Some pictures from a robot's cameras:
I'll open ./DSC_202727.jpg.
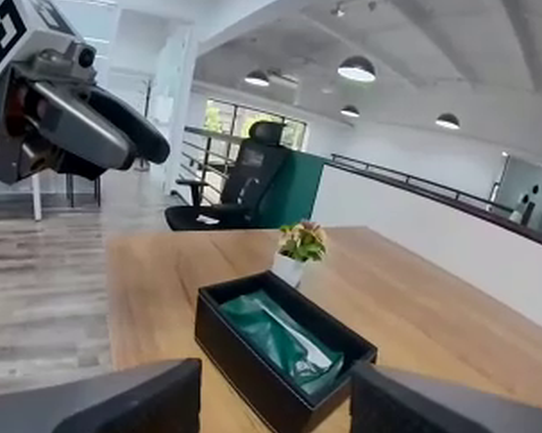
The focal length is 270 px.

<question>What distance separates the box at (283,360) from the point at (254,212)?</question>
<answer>1.60 metres.</answer>
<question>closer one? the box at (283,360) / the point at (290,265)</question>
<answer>The box at (283,360).</answer>
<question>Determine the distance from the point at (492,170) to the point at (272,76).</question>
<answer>5.07 metres.</answer>
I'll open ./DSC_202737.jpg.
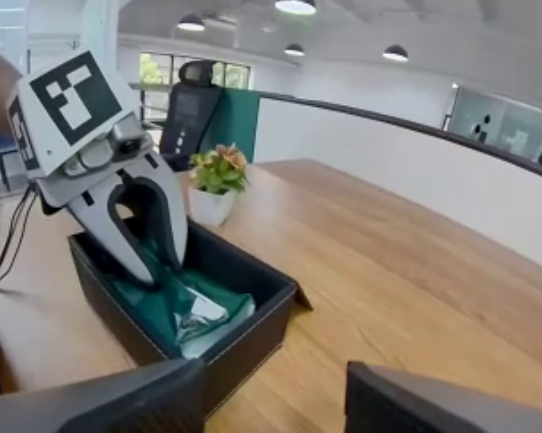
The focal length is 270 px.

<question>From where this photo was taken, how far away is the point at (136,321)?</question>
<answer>0.18 metres.</answer>
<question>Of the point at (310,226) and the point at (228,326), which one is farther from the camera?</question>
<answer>The point at (310,226).</answer>
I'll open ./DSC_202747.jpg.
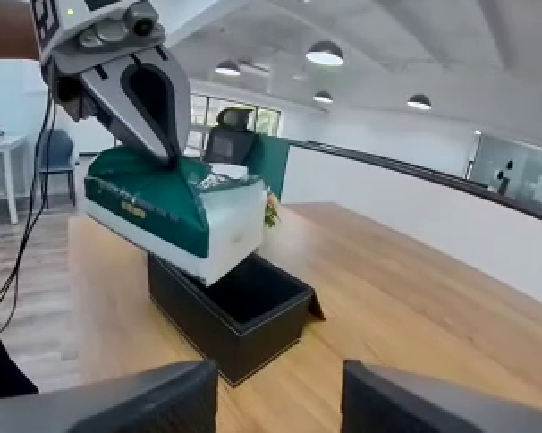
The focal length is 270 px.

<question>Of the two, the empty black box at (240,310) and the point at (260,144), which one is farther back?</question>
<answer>The point at (260,144).</answer>
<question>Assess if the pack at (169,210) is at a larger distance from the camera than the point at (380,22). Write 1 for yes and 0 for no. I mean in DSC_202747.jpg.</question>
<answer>0</answer>
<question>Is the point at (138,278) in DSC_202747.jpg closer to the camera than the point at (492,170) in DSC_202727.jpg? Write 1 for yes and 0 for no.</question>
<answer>1</answer>
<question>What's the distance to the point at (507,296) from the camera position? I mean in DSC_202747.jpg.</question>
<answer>0.59 metres.</answer>
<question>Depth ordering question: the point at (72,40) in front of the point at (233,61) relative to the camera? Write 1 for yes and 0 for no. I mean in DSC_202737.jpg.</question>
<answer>1</answer>
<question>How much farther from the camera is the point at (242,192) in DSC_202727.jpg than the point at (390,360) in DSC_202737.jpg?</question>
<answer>1.68 metres.</answer>
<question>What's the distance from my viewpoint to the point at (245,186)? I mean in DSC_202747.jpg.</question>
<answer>0.21 metres.</answer>
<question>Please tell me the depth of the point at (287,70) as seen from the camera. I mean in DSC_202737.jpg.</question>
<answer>6.10 metres.</answer>
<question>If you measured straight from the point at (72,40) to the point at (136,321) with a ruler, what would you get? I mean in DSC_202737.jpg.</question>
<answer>4.98 metres.</answer>
